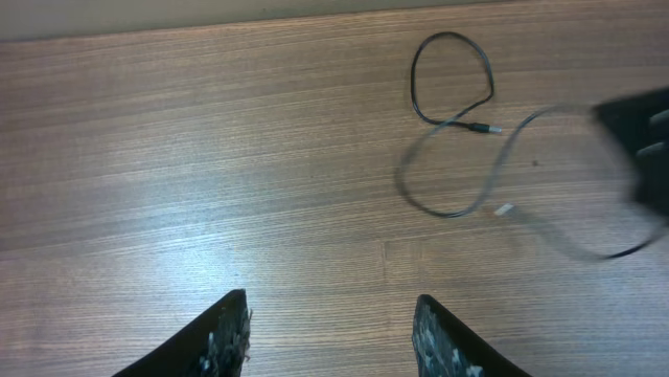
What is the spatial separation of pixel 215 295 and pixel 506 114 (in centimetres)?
37.5

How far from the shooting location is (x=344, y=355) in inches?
13.12

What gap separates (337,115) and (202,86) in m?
0.169

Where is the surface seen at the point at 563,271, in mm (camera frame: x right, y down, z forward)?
(232, 83, 341)

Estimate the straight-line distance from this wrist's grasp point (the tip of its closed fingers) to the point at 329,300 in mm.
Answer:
263

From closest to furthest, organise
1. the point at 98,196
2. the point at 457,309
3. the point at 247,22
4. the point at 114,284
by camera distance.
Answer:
the point at 457,309, the point at 114,284, the point at 98,196, the point at 247,22

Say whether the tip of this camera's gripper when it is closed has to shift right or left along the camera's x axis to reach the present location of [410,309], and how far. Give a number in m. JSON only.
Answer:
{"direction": "right", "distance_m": 0.077}

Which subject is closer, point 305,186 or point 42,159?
point 305,186

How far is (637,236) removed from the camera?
34.5 centimetres

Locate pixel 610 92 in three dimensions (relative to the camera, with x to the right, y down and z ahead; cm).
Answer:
(31.4, -11.0, 38.2)

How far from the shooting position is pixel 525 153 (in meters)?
0.371

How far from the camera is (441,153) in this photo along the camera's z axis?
375mm

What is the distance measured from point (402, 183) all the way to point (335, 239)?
9.5cm

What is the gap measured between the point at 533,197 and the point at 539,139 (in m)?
0.067

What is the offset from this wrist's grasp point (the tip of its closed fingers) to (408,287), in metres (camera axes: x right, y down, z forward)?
(0.076, 0.066, 0.250)

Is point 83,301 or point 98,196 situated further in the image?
point 98,196

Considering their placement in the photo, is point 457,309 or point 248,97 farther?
point 248,97

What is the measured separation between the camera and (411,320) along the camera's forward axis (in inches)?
13.29

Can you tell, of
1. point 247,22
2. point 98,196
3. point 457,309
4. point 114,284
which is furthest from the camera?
point 247,22

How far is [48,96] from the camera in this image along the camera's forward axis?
418 mm

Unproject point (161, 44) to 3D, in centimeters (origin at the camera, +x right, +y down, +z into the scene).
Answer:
(-22.0, -18.3, 42.6)

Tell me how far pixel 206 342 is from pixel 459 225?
12.99 inches

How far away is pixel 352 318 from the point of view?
34.1 cm

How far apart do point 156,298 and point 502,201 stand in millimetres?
381

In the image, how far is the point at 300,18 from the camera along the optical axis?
1.392 feet

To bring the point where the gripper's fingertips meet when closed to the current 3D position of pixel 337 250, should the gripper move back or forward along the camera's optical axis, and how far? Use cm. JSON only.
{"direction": "forward", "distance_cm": 26.2}

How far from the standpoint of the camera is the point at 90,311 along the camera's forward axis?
13.99 inches
